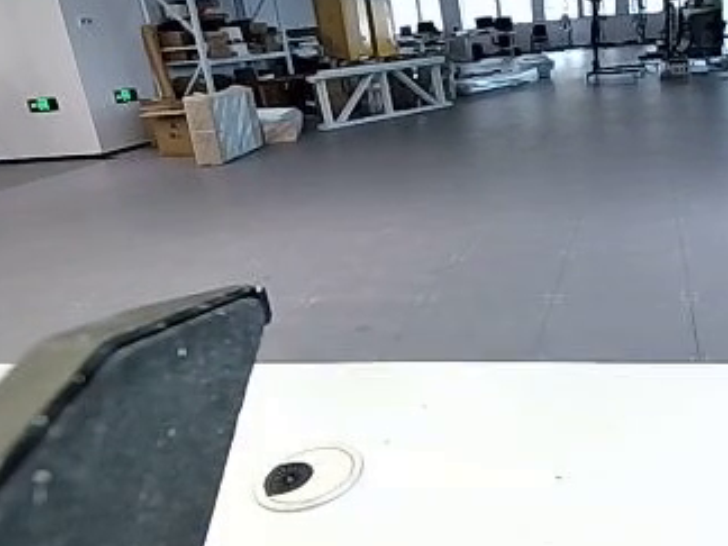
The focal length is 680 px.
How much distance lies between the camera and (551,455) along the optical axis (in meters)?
0.381

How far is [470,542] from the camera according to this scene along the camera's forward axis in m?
0.334

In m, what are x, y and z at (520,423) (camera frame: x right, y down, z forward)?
(0.096, 0.094, 0.414)

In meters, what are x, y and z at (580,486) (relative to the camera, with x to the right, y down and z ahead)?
(0.115, 0.115, 0.352)

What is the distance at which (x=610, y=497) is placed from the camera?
1.110ft

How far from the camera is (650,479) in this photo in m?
0.343

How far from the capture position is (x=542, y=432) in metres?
0.399

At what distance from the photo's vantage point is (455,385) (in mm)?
467

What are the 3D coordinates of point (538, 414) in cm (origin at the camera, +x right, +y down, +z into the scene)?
(10.9, 8.9, 41.7)

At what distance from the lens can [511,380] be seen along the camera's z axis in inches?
18.06

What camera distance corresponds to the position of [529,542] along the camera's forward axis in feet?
1.065

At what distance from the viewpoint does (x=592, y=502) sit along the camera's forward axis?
34.0 cm
